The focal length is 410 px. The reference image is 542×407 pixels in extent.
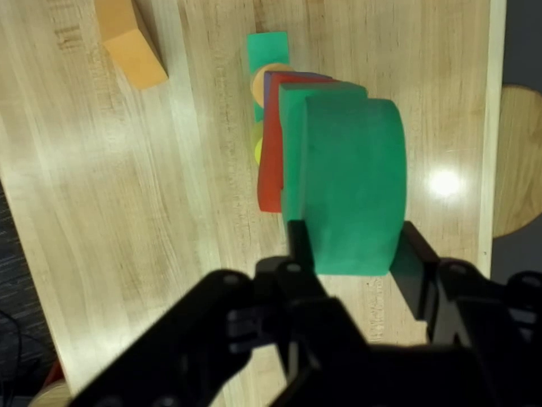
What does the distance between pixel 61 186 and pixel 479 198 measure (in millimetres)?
536

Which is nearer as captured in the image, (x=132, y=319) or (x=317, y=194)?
(x=317, y=194)

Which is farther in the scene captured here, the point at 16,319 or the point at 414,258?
the point at 16,319

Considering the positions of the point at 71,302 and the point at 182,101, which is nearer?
the point at 182,101

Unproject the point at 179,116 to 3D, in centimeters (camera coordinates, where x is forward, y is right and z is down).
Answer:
(48.7, -10.7, -10.2)

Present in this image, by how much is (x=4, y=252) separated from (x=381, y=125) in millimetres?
1660

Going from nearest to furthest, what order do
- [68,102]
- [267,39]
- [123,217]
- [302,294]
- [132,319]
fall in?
1. [302,294]
2. [267,39]
3. [68,102]
4. [123,217]
5. [132,319]

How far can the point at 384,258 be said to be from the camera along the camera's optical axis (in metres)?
0.166

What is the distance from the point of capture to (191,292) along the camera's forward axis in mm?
112

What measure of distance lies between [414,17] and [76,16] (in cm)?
37.7

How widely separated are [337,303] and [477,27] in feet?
1.672

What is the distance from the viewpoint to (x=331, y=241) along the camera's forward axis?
0.162 m

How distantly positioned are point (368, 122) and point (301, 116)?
3.0cm

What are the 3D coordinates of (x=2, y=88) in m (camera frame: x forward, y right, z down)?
(0.465, -0.298, -0.128)

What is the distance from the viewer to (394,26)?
481 millimetres

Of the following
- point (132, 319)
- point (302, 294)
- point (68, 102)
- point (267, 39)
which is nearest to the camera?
point (302, 294)

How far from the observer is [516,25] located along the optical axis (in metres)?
0.849

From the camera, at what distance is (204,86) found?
1.572 feet

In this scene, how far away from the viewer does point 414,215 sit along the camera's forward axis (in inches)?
21.83

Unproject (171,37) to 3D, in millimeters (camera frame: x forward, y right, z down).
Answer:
(461, -110, -184)

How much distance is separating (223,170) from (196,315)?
1.368 feet

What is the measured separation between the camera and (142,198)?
51.3 centimetres

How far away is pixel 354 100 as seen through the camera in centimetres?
17.5
